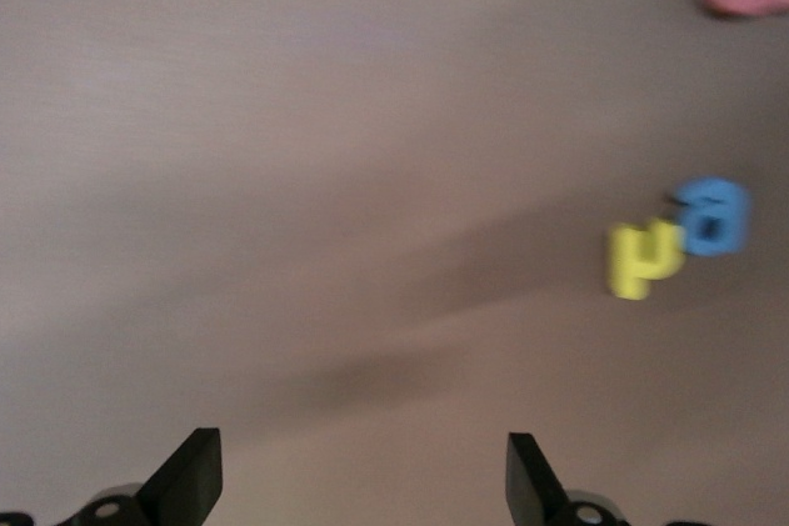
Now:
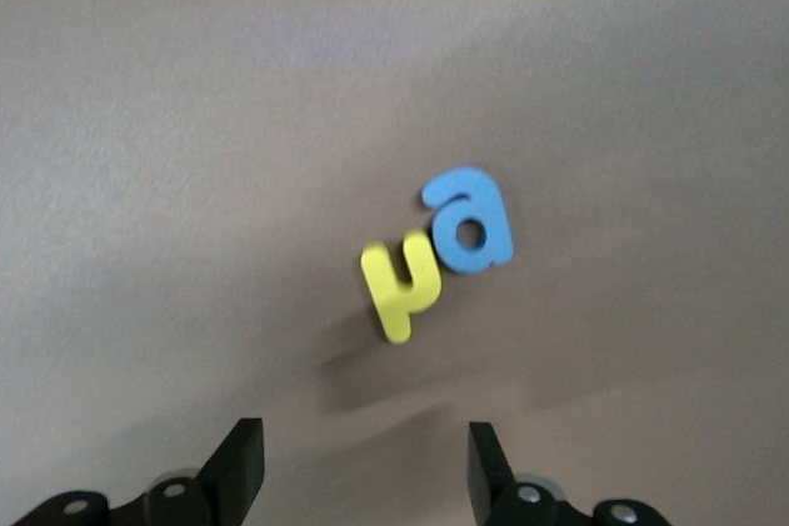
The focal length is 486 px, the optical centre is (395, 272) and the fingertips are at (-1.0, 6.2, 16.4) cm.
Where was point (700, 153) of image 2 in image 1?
out of view
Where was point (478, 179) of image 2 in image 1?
[734, 190]
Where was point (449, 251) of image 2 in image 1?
[690, 238]
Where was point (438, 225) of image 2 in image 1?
[690, 218]
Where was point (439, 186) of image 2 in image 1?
[697, 189]
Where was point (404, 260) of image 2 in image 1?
[653, 239]
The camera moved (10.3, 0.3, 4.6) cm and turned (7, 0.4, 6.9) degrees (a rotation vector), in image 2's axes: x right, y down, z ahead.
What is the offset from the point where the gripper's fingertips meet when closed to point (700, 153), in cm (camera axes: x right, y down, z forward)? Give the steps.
In image 1: out of view, so can't triangulate
Estimated depth ≈ 15.4 cm
Right of the camera = (x - centre x) * depth / focal length = (700 - 395) * 15.4 / 486 = 9.7 cm
Down from the camera = (y - centre y) * depth / focal length = (153 - 272) * 15.4 / 486 = -3.8 cm
Offset = (right, down, depth) - fingertips = (9.7, -3.8, 15.4) - (-1.0, 6.2, 16.4) = (10.7, -10.0, -1.0) cm
Between the fingers? no
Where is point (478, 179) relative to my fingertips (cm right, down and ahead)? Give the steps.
In image 1: (734, 190)
Lens distortion: small
With the camera's turn undone = (734, 190) rotated by (-7, -0.4, -6.9) degrees = (715, 211)
Parallax in x = 715 - 478 = 237 px
Pixels from centre = 715 - 395 = 320 px
Depth = (focal length * move right - pixels from centre * move ahead) / parallax = (486 * 10.3 - 320 * 4.6) / 237 = (5005.8 - 1472) / 237 = 3533.8 / 237 = 14.9 cm
Right of the camera = (x - centre x) * depth / focal length = (478 - 395) * 14.9 / 486 = 2.5 cm
Down from the camera = (y - centre y) * depth / focal length = (179 - 272) * 14.9 / 486 = -2.9 cm
Offset = (right, down, depth) - fingertips = (2.5, -2.9, 14.9) - (-1.0, 6.2, 16.4) = (3.5, -9.1, -1.5) cm
Between the fingers? no
